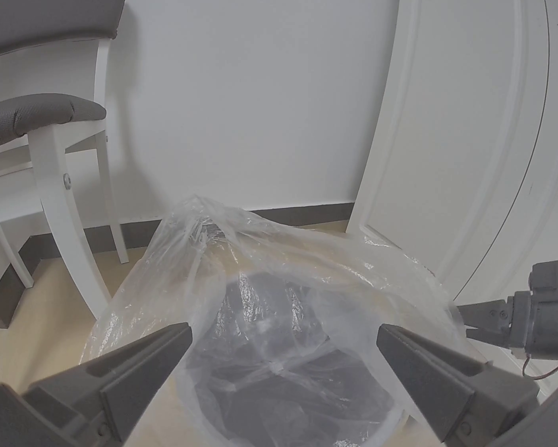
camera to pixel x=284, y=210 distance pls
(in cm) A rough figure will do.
Around 79 cm.
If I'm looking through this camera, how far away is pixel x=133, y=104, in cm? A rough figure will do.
It's about 41 cm away.
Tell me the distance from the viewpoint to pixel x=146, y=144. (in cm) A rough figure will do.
Roughly 48 cm from the viewpoint.
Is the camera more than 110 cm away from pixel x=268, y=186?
No
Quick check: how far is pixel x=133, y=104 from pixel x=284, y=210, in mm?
That's roughly 601 mm.
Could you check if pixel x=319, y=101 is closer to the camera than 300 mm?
No
